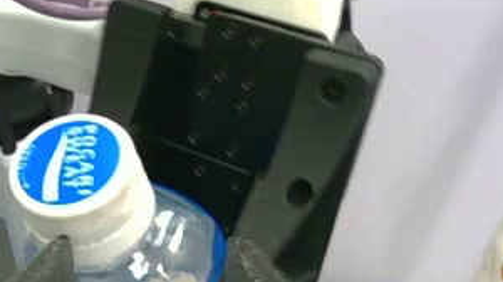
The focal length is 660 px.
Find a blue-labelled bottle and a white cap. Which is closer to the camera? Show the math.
Blue-labelled bottle: at (150, 250), depth ~ 16.9 cm
White cap: at (79, 180), depth ~ 14.5 cm
Depths: 14.5 < 16.9
Answer: white cap
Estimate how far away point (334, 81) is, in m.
0.198
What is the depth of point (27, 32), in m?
0.473
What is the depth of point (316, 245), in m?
0.218
